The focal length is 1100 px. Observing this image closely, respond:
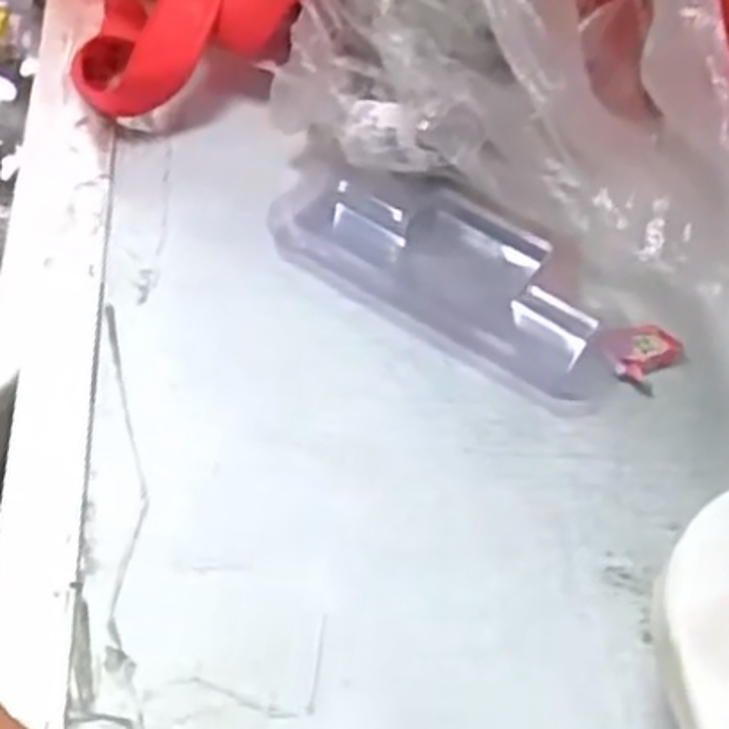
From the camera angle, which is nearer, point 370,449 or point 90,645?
point 90,645

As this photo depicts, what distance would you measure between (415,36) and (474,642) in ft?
0.646

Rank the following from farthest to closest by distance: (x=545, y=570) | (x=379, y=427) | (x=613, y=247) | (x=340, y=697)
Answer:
(x=613, y=247), (x=379, y=427), (x=545, y=570), (x=340, y=697)

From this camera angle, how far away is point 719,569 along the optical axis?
0.269 metres

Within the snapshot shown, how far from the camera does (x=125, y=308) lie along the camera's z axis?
1.308 ft

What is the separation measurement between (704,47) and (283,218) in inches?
7.31

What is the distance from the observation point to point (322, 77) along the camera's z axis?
1.353ft

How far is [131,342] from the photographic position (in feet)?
1.277

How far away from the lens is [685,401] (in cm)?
39.5

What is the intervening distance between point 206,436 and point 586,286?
6.33 inches

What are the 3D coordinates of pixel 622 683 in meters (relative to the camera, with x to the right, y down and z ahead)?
(0.075, 0.093, 0.321)

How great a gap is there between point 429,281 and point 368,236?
30 millimetres

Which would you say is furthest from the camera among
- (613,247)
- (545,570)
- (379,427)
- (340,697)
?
(613,247)

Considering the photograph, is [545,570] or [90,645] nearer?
[90,645]

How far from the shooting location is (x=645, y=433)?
1.258 feet

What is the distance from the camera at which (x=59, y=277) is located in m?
0.404

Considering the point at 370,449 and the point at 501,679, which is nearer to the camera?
the point at 501,679

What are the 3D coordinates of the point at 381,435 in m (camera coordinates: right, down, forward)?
(0.006, 0.024, 0.376)

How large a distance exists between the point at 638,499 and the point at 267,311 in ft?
0.484

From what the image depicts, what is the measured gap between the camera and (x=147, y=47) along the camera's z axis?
453 millimetres

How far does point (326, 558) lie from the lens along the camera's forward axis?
1.120ft

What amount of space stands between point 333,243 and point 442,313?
0.170 feet

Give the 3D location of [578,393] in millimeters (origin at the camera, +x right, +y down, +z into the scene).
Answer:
(74, 10, 386)
